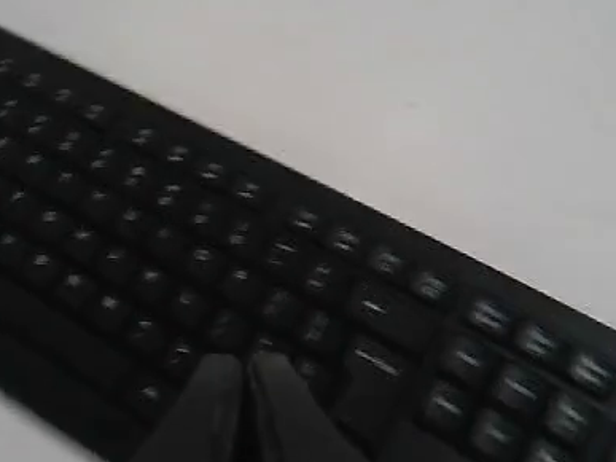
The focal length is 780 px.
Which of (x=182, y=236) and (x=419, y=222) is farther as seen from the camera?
(x=419, y=222)

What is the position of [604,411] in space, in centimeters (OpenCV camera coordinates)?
(10.7, 6.6, 29.9)

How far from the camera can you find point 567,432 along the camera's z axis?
0.296 metres

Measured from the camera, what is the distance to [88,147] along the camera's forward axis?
358 millimetres

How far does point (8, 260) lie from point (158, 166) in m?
0.078

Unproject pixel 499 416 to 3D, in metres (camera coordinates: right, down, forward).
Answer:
(0.070, 0.069, 0.300)

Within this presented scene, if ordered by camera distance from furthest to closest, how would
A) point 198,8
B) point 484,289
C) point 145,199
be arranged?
point 198,8
point 145,199
point 484,289

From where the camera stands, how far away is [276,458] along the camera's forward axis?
0.085 metres

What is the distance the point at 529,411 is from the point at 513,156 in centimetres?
12.5

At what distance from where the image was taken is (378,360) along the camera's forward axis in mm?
311

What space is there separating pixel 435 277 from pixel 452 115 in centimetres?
9.8

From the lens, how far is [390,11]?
1.356 ft

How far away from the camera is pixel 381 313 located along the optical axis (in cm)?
31.8

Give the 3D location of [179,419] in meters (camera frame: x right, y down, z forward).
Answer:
(-0.015, 0.023, 0.093)

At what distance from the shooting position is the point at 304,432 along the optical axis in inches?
3.56

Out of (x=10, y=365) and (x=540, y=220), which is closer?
(x=10, y=365)

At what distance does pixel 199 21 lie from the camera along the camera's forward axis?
1.362 feet

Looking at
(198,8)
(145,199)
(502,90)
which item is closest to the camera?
(145,199)

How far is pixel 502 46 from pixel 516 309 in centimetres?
14.8

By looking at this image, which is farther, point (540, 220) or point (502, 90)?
point (502, 90)

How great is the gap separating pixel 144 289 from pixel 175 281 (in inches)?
0.54

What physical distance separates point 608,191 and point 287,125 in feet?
0.485

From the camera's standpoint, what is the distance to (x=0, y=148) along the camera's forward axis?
0.361 m
